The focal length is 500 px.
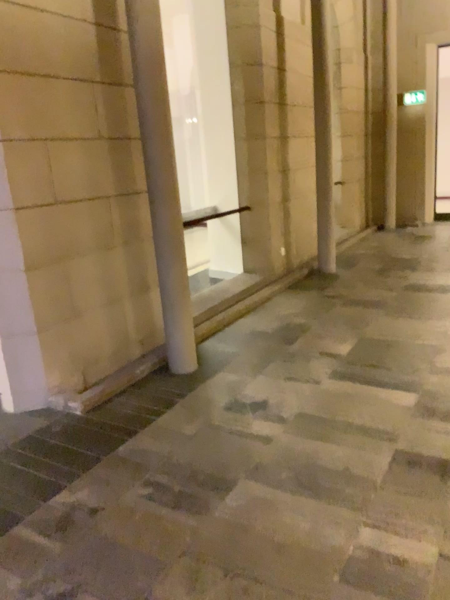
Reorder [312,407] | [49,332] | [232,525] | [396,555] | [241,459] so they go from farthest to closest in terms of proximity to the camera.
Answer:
[49,332] > [312,407] > [241,459] > [232,525] > [396,555]

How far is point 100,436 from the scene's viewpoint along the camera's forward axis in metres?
2.93

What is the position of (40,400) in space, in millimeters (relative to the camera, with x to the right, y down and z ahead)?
(-1218, 710, 3326)

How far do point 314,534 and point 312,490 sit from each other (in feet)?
0.93

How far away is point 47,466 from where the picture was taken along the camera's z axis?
2.65m

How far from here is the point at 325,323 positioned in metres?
4.60

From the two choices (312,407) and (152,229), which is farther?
(152,229)

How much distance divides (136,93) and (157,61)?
617mm

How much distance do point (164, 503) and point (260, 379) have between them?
4.56 feet

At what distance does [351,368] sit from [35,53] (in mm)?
2925

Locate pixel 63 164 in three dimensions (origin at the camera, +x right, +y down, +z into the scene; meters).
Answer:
(-1.06, -0.85, 3.32)

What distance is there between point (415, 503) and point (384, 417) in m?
0.75

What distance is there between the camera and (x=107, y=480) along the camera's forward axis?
98.3 inches

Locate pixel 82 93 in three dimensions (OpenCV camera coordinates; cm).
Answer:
(-97, -136, 343)

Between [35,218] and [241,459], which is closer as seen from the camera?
[241,459]

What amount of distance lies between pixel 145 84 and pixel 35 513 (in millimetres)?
2644

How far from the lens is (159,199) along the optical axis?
3.41 m

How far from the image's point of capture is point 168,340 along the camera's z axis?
12.0 ft

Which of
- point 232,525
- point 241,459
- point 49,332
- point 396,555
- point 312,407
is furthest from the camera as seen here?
point 49,332

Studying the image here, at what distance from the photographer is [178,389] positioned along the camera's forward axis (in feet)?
11.5

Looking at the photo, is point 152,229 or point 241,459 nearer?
point 241,459

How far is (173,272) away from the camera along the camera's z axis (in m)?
3.52

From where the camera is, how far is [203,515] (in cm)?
221
